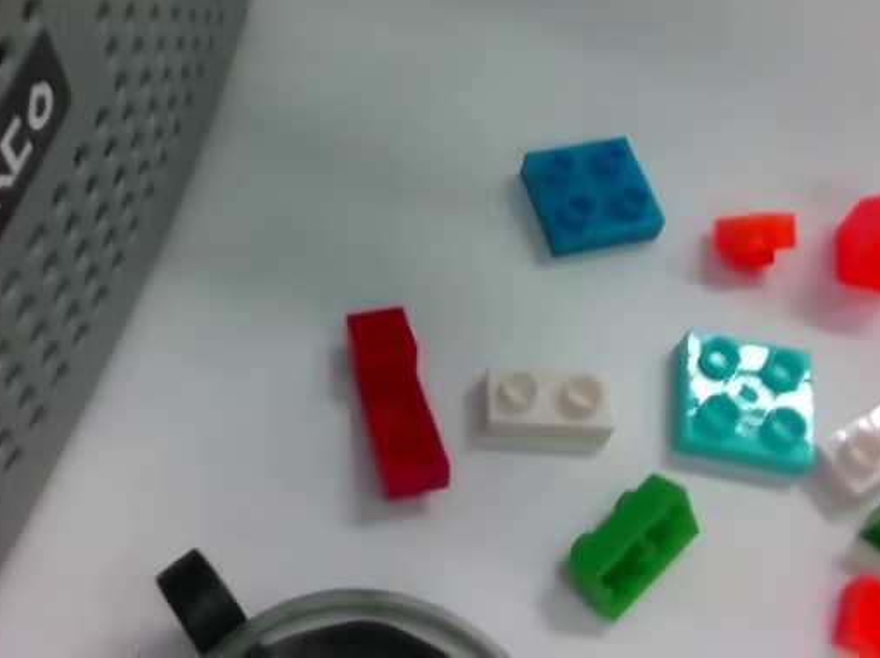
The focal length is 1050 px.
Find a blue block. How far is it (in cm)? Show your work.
Location: (590, 192)
Endpoints: (534, 206), (646, 185)
Size in pixels = sqrt((646 - 534)^2 + (206 - 185)^2) = 114 px
Real size: about 3.2 cm
Depth = focal length * real size / size in pixels = 1050 * 3.2 / 114 = 29.5 cm
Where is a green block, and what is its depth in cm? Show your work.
Location: (616, 558)
Endpoints: (582, 594), (686, 490)
Size in pixels = sqrt((686 - 582)^2 + (594 - 490)^2) = 147 px
Real size: about 3.4 cm
Depth = focal length * real size / size in pixels = 1050 * 3.4 / 147 = 24.3 cm
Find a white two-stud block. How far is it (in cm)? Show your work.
Location: (540, 406)
Endpoints: (486, 401), (612, 410)
Size in pixels = sqrt((612 - 486)^2 + (410 - 401)^2) = 126 px
Real size: about 3.1 cm
Depth = focal length * real size / size in pixels = 1050 * 3.1 / 126 = 25.8 cm
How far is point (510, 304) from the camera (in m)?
0.286
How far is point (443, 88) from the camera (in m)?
0.327
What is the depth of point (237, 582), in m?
0.244
